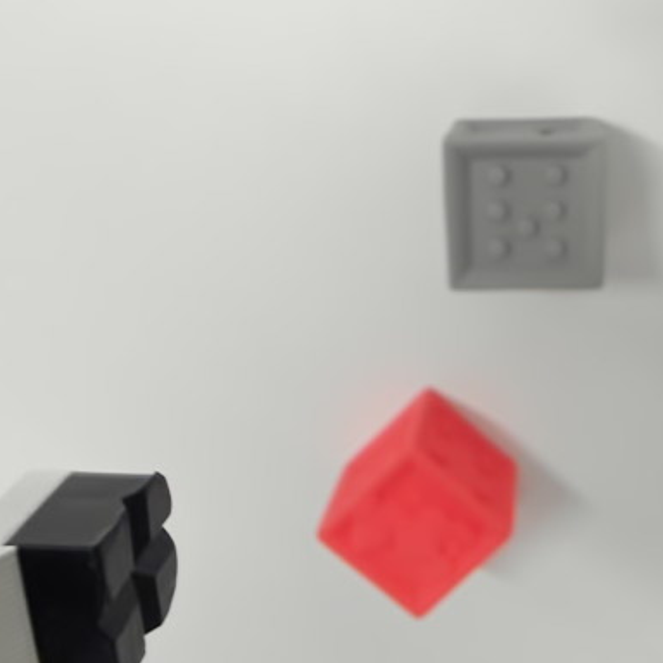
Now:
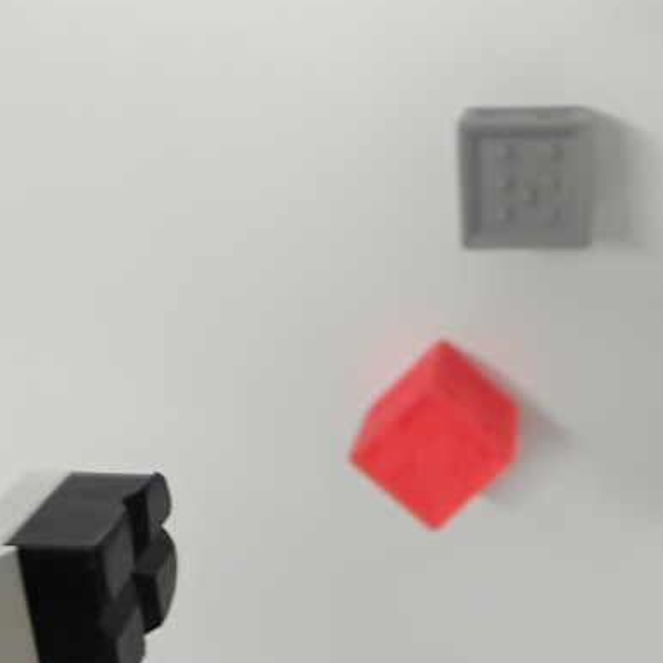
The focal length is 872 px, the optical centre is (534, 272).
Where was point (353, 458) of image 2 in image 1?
[322, 535]
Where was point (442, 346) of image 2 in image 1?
[430, 396]
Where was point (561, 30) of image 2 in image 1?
[567, 30]
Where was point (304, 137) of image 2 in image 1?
[267, 156]
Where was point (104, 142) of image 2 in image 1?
[33, 163]
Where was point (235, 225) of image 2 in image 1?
[187, 258]
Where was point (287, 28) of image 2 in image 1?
[245, 29]
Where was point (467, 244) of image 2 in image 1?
[456, 284]
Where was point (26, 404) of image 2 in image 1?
out of view
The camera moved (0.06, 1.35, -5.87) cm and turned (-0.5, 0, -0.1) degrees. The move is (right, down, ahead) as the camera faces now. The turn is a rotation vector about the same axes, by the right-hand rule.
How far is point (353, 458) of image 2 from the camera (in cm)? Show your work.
In image 1: (322, 535)
Lens distortion: small
Without the rotation = (322, 535) rotated by (0.5, 0, 0.1) degrees = (322, 526)
Shift in y = 526 − 458 = 68 px
Pixels from centre = 526 − 272 = 254 px
Depth = (focal length × move down − pixels from centre × move ahead) ÷ shift = (872 × 1.35 − 254 × (-5.87)) ÷ 68 = (1177.2 − (-1490.98)) ÷ 68 = 2668.18 ÷ 68 = 39.2 cm
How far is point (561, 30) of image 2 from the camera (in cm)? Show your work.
In image 1: (567, 30)
Lens distortion: small
Without the rotation = (567, 30) rotated by (0.5, 0, 0.1) degrees = (568, 22)
Shift in y = 22 − 30 = -8 px, too small to triangulate
Estimated depth ≈ 39.3 cm
